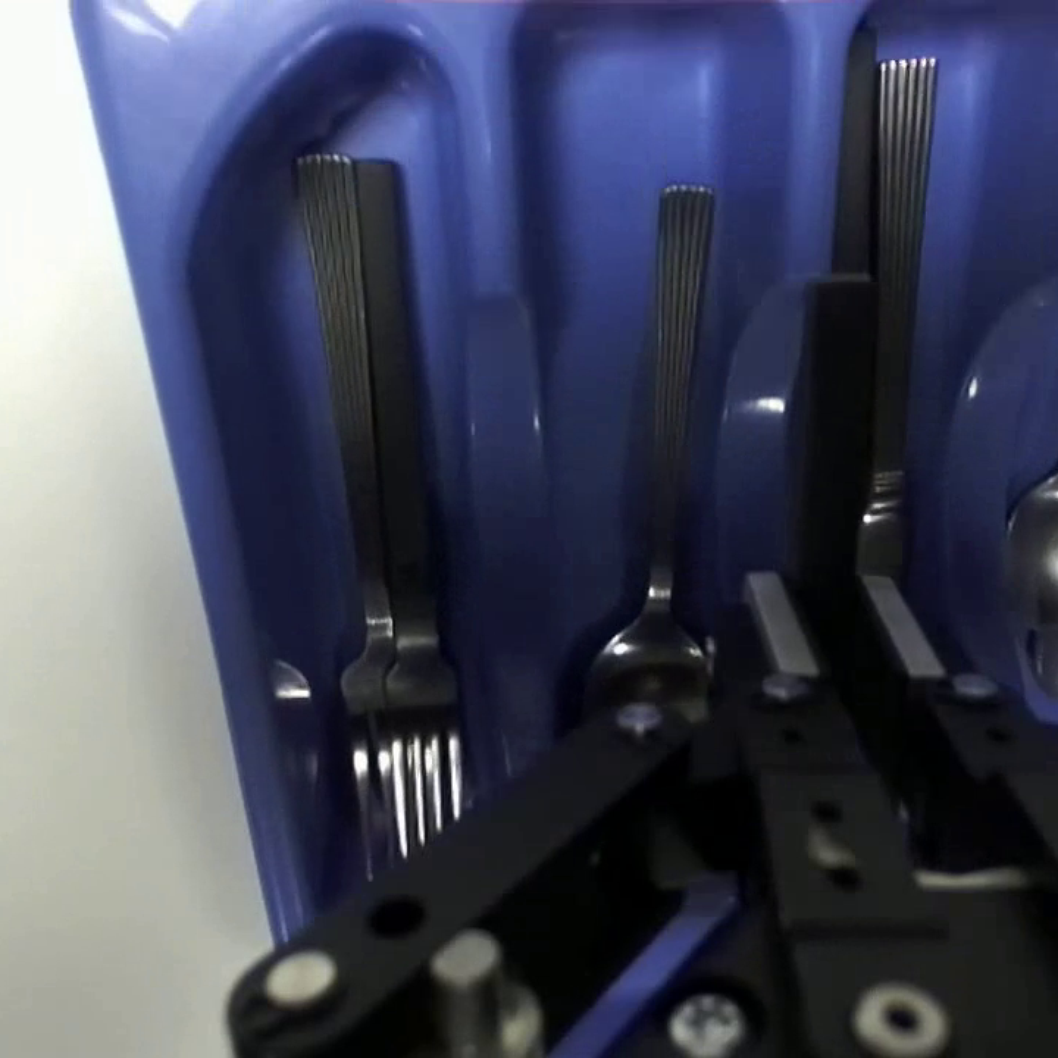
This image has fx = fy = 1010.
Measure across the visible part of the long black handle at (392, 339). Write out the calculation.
Physical size ≈ 12.7 cm
Opposite edges: (378, 160), (417, 636)
Size in pixels = √((417 − 378)² + (636 − 160)²) = 478 px
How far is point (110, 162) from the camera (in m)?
0.197
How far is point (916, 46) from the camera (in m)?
0.250
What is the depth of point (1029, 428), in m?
0.301
